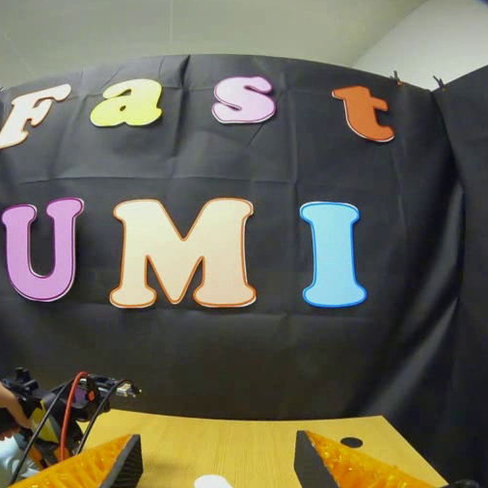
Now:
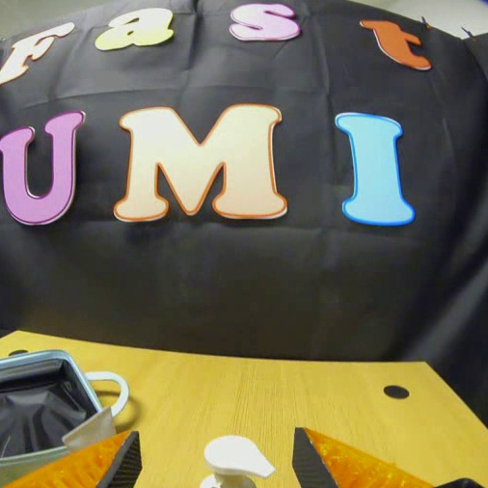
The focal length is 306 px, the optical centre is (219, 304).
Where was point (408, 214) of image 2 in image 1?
[360, 295]
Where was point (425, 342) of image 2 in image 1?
[380, 401]
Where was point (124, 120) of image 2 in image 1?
[118, 210]
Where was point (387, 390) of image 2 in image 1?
[344, 440]
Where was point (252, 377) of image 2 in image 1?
[228, 437]
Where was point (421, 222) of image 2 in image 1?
[373, 299]
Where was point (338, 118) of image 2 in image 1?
[303, 208]
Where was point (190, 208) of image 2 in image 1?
[174, 298]
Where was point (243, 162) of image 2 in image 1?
[219, 256]
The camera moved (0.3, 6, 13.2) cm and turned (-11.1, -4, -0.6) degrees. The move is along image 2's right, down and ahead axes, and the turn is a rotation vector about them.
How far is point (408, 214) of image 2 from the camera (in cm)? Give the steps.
In image 1: (360, 295)
Lens distortion: too large to triangulate
Depth by eye: about 54.7 cm
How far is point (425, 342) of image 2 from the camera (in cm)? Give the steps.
In image 1: (380, 401)
Lens distortion: too large to triangulate
Depth by eye: about 62.5 cm
